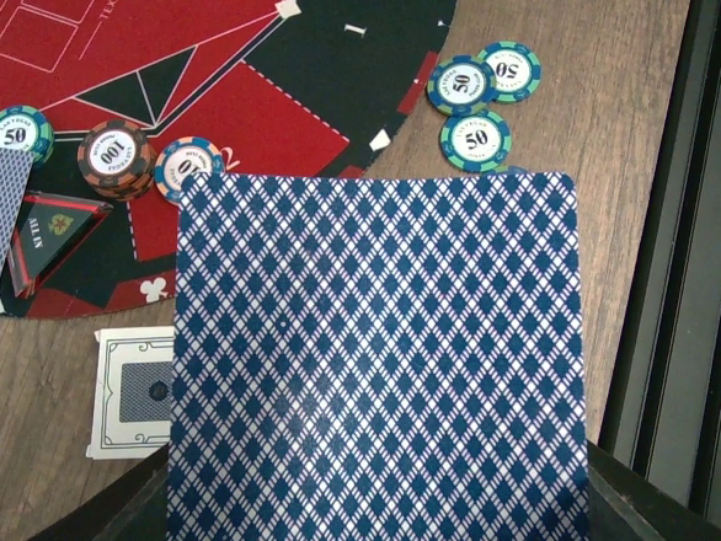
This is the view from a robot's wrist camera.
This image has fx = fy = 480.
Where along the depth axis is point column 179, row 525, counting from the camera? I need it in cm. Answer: 6.9 centimeters
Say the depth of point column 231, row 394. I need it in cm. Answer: 7.1 centimeters
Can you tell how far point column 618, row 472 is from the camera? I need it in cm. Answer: 6.8 centimeters
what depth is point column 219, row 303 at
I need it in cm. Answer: 7.3 centimeters
